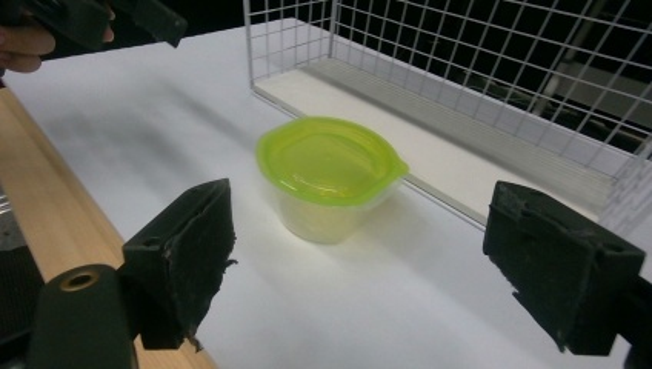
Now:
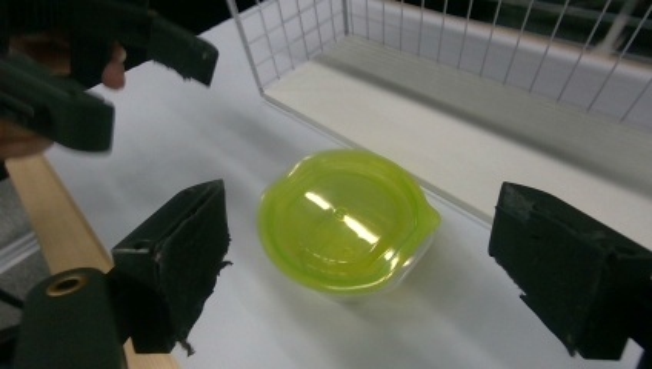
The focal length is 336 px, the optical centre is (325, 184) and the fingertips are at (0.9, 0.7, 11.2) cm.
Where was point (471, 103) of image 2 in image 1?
[429, 119]
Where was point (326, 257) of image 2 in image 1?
[314, 185]
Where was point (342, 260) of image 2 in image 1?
[327, 188]
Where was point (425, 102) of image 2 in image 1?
[393, 112]
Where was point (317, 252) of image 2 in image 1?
[307, 182]
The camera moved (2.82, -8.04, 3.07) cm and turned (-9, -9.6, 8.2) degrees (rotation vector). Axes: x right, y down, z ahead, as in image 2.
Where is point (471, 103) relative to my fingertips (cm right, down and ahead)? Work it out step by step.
In image 1: (429, 119)
Lens distortion: small
Corrected for the turn = (429, 119) rotated by (9, 9.6, -8.2) degrees = (486, 35)
Shift in y = 35 - 103 = -68 px
Pixels from centre = 35 - 184 = -149 px
Depth = (focal length * move down - pixels from centre * move ahead) / shift = (336 * (-8.04) - (-149) * 3.07) / (-68) = (-2701.44 - (-457.43)) / (-68) = -2244.01 / (-68) = 33.0 cm
Right of the camera = (x - centre x) * depth / focal length = (471 - 325) * 33.0 / 336 = 14.3 cm
Down from the camera = (y - centre y) * depth / focal length = (103 - 184) * 33.0 / 336 = -8.0 cm
Offset = (right, down, depth) - fingertips = (14.3, -8.0, 33.0) - (0.9, 0.7, 11.2) = (13.4, -8.7, 21.8) cm
Is that point where the fingertips would close? no
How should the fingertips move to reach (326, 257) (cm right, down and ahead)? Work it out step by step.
In image 1: (314, 185)
Lens distortion: small
Corrected for the turn = (314, 185) rotated by (9, 9.6, -8.2) degrees = (367, 129)
Shift in y = 129 - 257 = -128 px
Pixels from centre = 129 - 184 = -55 px
Depth = (focal length * move down - pixels from centre * move ahead) / shift = (336 * (-8.04) - (-55) * 3.07) / (-128) = (-2701.44 - (-168.85)) / (-128) = -2532.59 / (-128) = 19.8 cm
Right of the camera = (x - centre x) * depth / focal length = (326 - 325) * 19.8 / 336 = 0.1 cm
Down from the camera = (y - centre y) * depth / focal length = (257 - 184) * 19.8 / 336 = 4.3 cm
Offset = (right, down, depth) - fingertips = (0.1, 4.3, 19.8) - (0.9, 0.7, 11.2) = (-0.8, 3.6, 8.6) cm
Is that point where the fingertips would close? no
